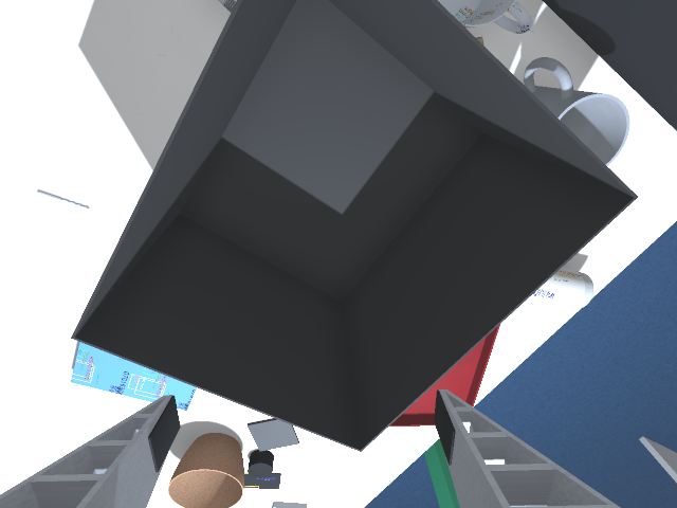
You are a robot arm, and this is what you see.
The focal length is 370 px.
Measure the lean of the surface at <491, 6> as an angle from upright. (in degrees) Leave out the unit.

5

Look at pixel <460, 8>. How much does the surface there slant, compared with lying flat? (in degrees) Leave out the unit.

0

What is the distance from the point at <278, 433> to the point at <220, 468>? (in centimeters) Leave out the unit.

12

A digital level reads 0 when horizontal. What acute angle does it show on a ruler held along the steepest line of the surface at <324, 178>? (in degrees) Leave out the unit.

0

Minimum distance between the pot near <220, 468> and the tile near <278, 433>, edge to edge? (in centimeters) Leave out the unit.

3

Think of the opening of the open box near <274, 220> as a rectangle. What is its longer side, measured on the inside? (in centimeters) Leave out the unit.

30

